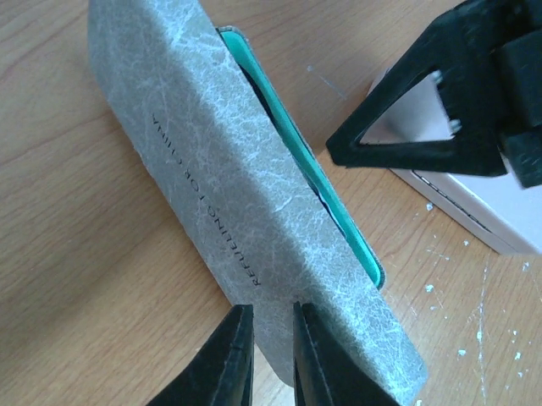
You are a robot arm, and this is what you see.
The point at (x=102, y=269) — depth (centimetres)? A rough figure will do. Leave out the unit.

14

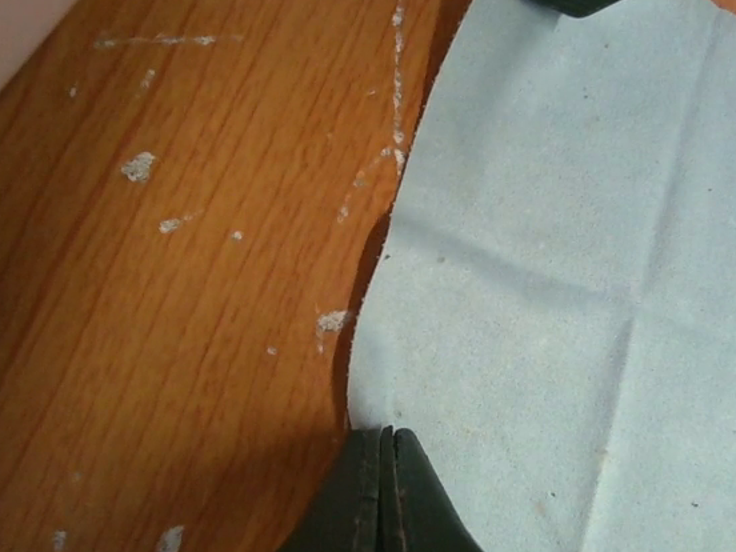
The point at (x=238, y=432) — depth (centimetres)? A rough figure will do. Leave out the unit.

10

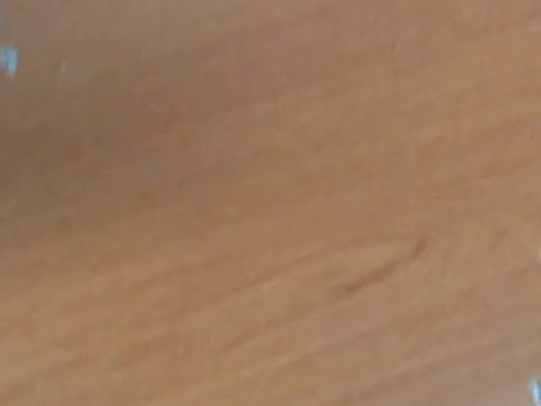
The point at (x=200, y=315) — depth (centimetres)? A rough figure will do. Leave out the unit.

22

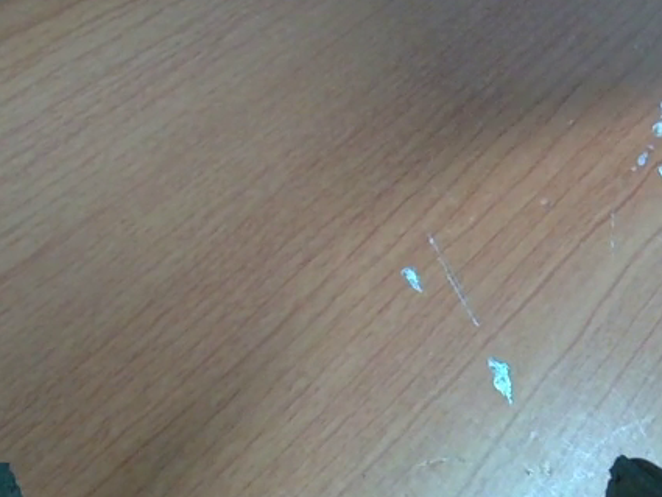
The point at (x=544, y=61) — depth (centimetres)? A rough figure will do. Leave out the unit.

21

